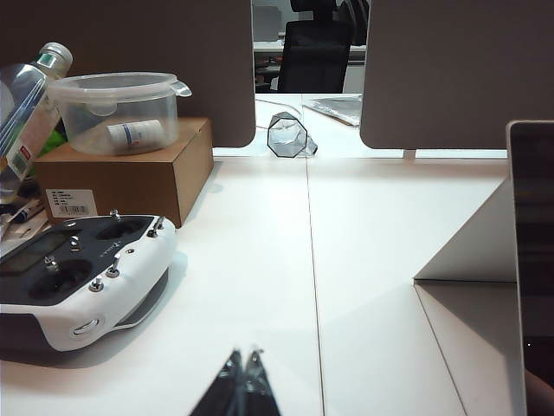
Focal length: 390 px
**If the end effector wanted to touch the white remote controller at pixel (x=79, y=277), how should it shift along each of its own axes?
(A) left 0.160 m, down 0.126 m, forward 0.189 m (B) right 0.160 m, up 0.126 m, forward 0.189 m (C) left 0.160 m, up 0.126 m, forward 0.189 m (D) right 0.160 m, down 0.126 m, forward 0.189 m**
A

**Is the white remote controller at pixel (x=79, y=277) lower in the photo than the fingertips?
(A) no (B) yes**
A

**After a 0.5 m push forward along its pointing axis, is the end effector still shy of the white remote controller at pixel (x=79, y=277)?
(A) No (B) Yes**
A

